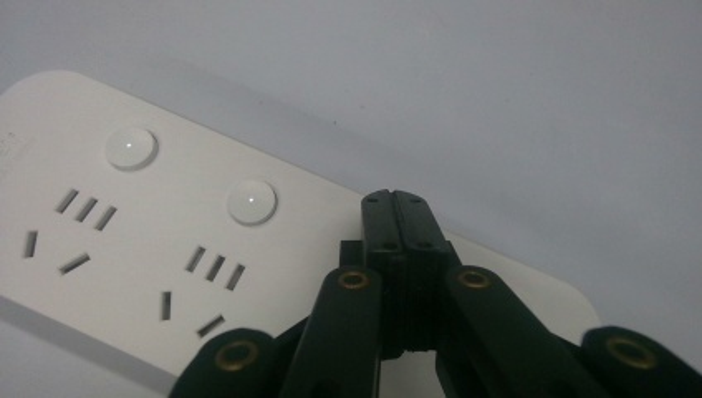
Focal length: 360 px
**Verify: the surface at x=110, y=153 has smaller depth from the camera than the surface at x=396, y=184.
(A) No (B) Yes**
B

**closer to camera: the surface at x=335, y=32 or the round button at x=252, y=203?
(A) the surface at x=335, y=32 (B) the round button at x=252, y=203**
B

**Is it more than 30 centimeters from the camera to the surface at x=489, y=166?
(A) No (B) Yes**
A

**How far is the round button at x=252, y=203 away from the surface at x=489, y=166?
(A) 22.1 centimeters (B) 10.5 centimeters**
B

**Depth estimate for the surface at x=129, y=378, please.
(A) 11.5 centimeters (B) 6.1 centimeters**
A

**Let me know the depth of the surface at x=245, y=92.
(A) 25.6 centimeters (B) 15.7 centimeters**
B

**Taking 10 centimeters as the threshold, is the surface at x=139, y=22 beyond it from the camera?
(A) No (B) Yes**
B

